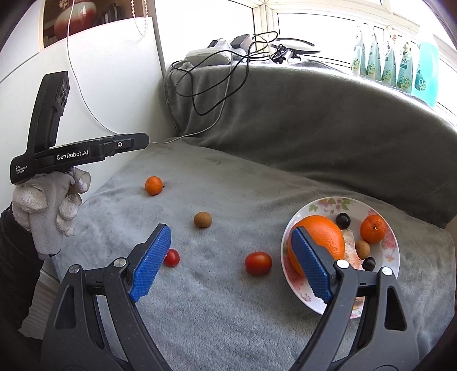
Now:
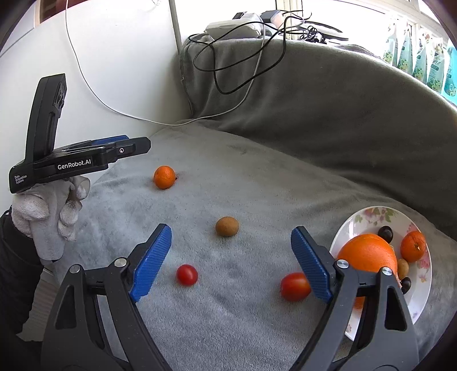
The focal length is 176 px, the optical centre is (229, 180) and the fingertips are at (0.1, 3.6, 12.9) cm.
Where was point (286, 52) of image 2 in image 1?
[248, 76]
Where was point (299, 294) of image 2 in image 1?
[261, 269]
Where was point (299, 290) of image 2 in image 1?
[260, 265]
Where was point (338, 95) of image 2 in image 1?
[292, 107]
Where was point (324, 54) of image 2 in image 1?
[279, 74]
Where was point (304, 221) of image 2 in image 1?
[266, 213]
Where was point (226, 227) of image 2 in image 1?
[201, 219]
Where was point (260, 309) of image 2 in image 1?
[230, 284]
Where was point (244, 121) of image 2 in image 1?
[220, 137]
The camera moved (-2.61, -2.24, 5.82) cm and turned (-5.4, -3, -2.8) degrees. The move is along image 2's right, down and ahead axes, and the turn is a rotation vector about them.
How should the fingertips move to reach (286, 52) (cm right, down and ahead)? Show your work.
In image 1: (248, 76)
Lens distortion: too large to triangulate
Depth ~ 20.8 cm
Right of the camera ~ 8.7 cm
Down from the camera ~ -19.7 cm
Offset = (right, down, depth) - fingertips = (8.7, -19.7, 20.8) - (0.1, 3.6, 12.9) = (8.6, -23.3, 7.9) cm
Between the fingers? no
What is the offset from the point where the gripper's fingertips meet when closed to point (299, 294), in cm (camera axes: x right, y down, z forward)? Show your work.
In image 1: (261, 269)
Lens distortion: too large to triangulate
Depth ~ 13.0 cm
Right of the camera ~ 6.6 cm
Down from the camera ~ 10.8 cm
Offset = (right, down, depth) - fingertips = (6.6, 10.8, 13.0) - (0.1, 3.6, 12.9) = (6.5, 7.2, 0.1) cm
Between the fingers? no
